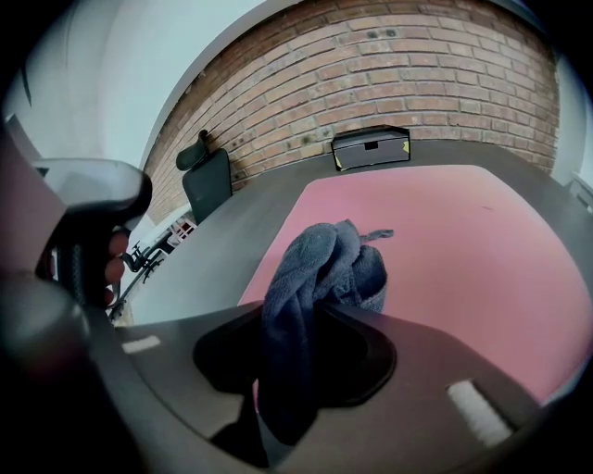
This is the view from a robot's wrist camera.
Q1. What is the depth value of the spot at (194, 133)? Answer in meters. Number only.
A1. 0.693

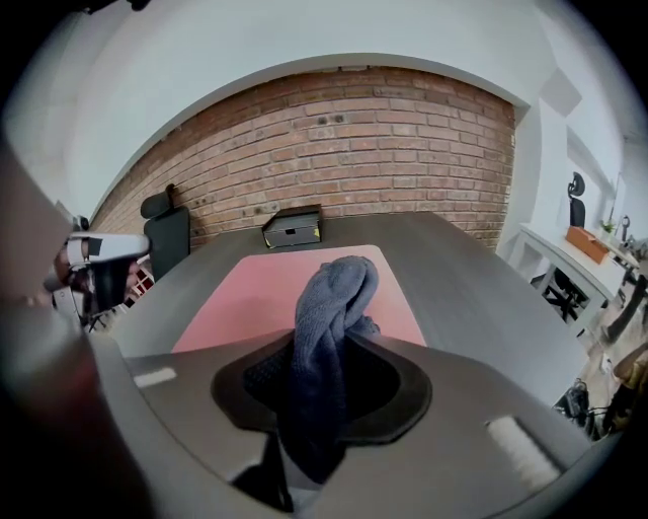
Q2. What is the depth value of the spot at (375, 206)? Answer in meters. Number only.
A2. 0.698

